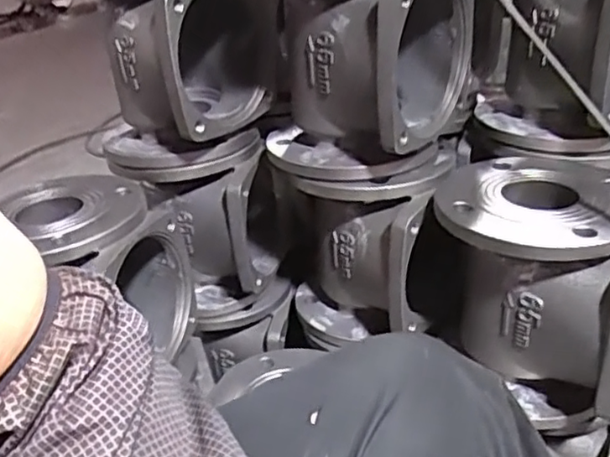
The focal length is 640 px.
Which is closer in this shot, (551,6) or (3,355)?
(3,355)

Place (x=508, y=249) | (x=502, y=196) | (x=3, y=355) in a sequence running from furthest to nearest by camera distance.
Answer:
1. (x=502, y=196)
2. (x=508, y=249)
3. (x=3, y=355)

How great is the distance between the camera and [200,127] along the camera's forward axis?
0.648 meters

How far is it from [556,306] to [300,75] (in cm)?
32.7

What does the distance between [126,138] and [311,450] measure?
51.6 centimetres

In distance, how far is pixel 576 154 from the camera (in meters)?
0.637

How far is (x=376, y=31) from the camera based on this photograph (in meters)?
0.562

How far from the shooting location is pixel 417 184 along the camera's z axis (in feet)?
2.037

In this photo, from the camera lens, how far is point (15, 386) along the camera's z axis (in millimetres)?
247

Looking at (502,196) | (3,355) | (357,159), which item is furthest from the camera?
(357,159)

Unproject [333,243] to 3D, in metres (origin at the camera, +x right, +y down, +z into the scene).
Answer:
(0.031, 0.017, 0.695)

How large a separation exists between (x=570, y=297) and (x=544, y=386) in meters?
0.110

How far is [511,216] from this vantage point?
1.766 feet

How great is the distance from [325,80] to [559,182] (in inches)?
9.26

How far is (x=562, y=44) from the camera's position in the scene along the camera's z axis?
24.69 inches

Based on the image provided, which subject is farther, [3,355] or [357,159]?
[357,159]

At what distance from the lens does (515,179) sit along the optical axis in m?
0.610

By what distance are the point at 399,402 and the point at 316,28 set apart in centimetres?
40.3

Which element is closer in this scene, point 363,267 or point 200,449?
point 200,449

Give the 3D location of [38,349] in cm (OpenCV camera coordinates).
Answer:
(-10.6, 4.8, 25.4)

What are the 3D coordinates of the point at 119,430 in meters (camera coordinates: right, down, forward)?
(-0.074, 0.081, 0.255)

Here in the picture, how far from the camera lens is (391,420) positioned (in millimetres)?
289

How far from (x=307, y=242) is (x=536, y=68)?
0.347 meters
